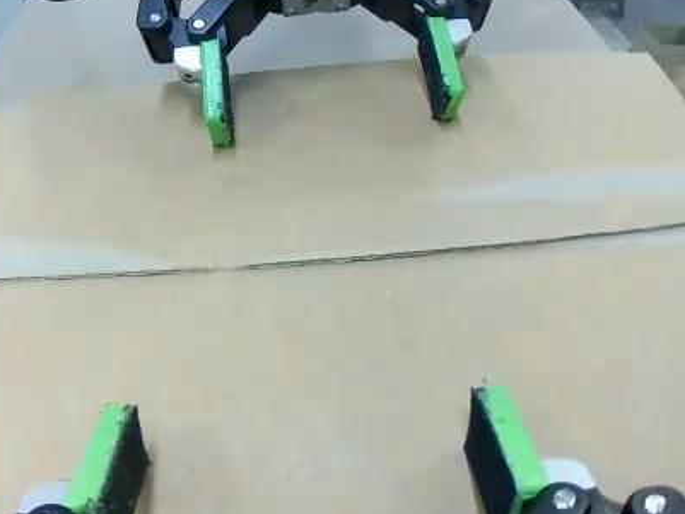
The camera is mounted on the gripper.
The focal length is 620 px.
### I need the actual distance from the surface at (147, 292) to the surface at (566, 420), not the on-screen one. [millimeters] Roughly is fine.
120 millimeters

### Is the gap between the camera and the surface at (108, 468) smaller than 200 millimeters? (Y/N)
Y

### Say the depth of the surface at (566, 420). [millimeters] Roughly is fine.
143 millimeters

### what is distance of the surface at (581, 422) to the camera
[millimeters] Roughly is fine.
142 millimeters

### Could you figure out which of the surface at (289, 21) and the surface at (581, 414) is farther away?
The surface at (289, 21)

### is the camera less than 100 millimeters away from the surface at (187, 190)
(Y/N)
N

